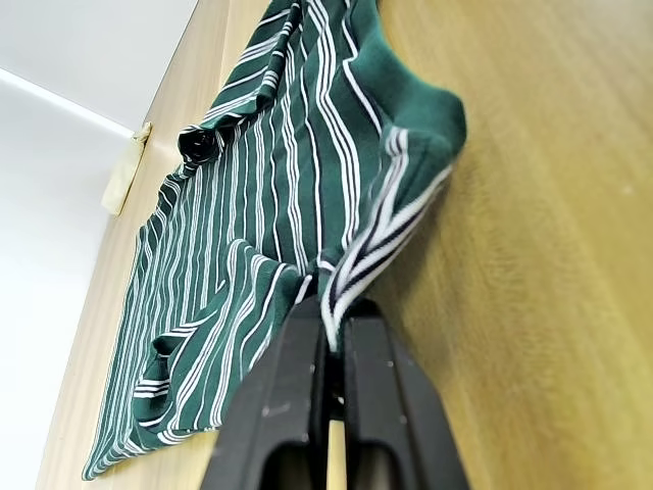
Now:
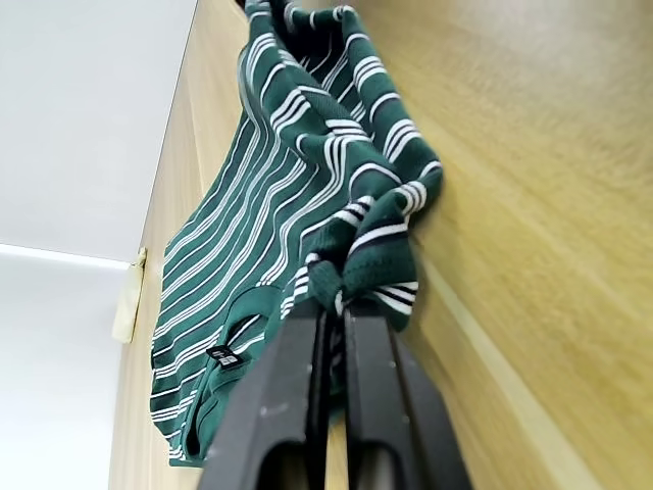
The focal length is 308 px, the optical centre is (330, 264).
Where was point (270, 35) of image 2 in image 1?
out of view
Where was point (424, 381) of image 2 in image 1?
on the gripper
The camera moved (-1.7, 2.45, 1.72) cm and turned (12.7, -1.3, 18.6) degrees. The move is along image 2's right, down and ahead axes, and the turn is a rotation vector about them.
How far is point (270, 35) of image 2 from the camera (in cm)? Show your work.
In image 1: out of view, so can't triangulate
Depth: about 16.4 cm
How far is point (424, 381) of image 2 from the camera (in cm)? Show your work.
In image 1: it moves with the camera, so can't triangulate
Depth: about 6.3 cm
